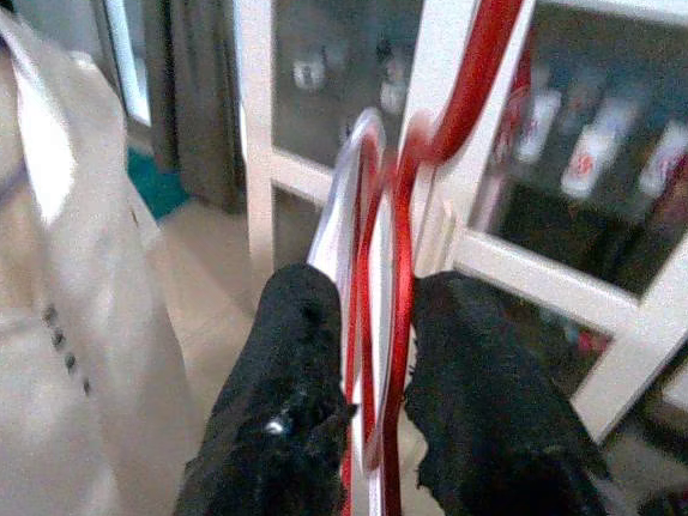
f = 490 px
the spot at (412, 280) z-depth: 101 millimeters
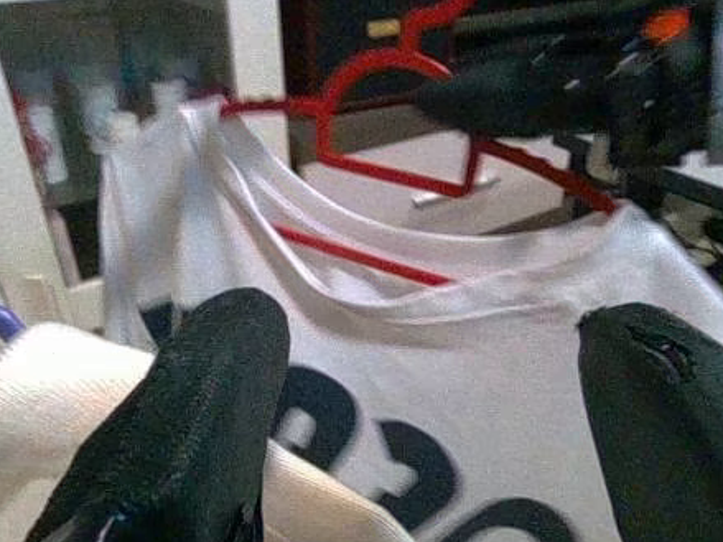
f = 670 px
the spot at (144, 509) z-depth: 59 millimeters
